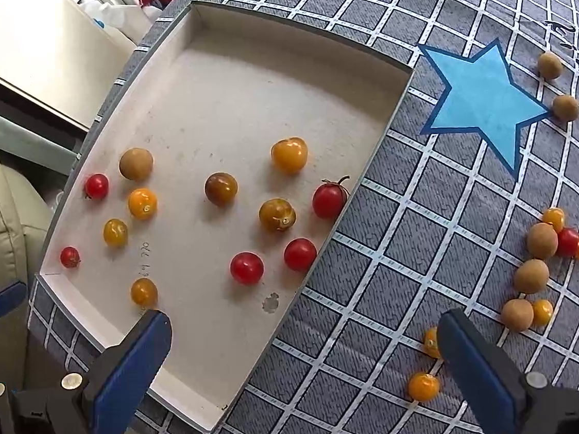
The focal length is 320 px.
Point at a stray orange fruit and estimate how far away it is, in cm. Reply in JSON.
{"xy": [423, 385], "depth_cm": 18.3}
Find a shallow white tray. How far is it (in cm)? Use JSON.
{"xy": [234, 81], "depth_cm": 24.4}
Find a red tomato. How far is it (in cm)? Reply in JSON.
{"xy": [300, 253], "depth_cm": 20.1}
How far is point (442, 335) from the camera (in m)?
0.096
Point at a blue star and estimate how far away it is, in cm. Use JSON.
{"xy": [483, 102], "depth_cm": 21.8}
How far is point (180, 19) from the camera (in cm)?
23.0
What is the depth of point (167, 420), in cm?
21.2
